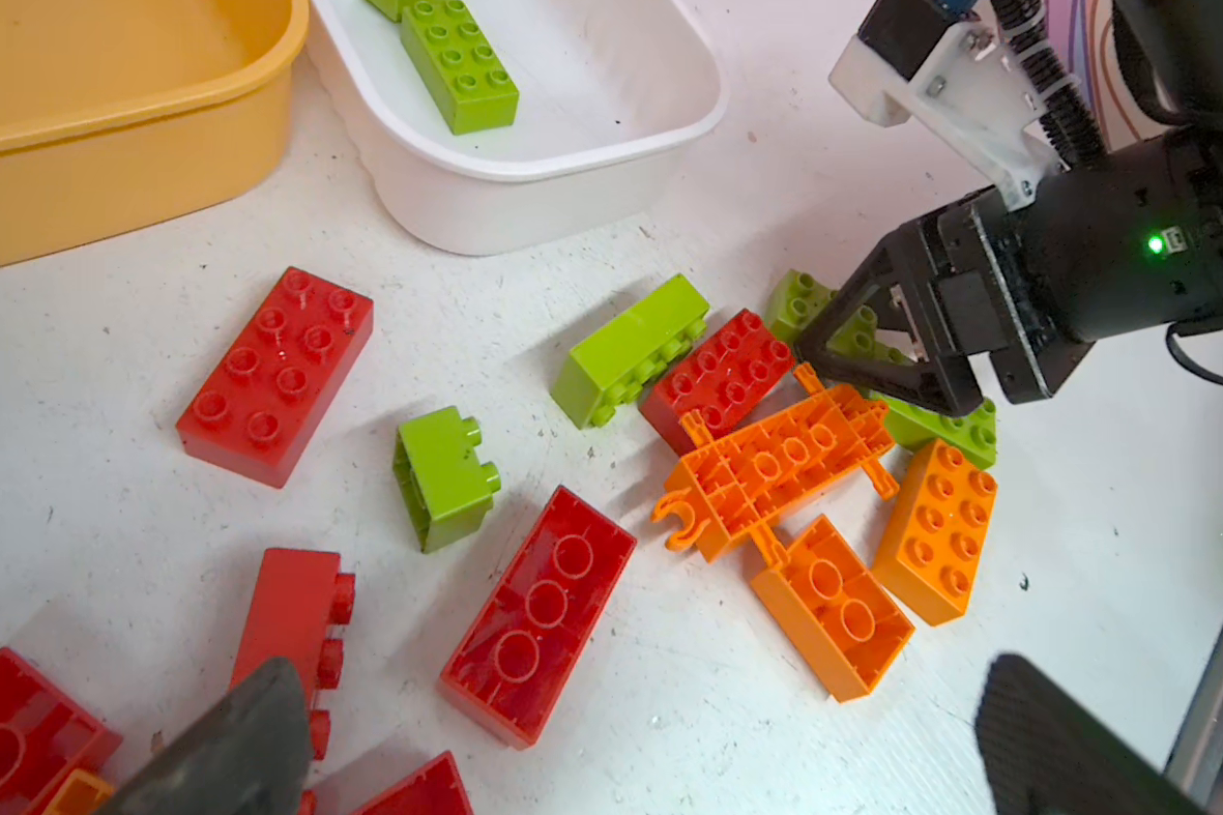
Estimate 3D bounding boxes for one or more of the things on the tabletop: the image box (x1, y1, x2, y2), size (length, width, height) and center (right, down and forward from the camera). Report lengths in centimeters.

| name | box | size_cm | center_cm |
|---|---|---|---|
| red toy brick | [439, 487, 636, 748] | [6.5, 3.2, 2.3] | [-2.2, 5.8, 23.2] |
| orange toy brick | [752, 517, 914, 701] | [5.2, 3.6, 2.5] | [7.6, 6.4, 26.1] |

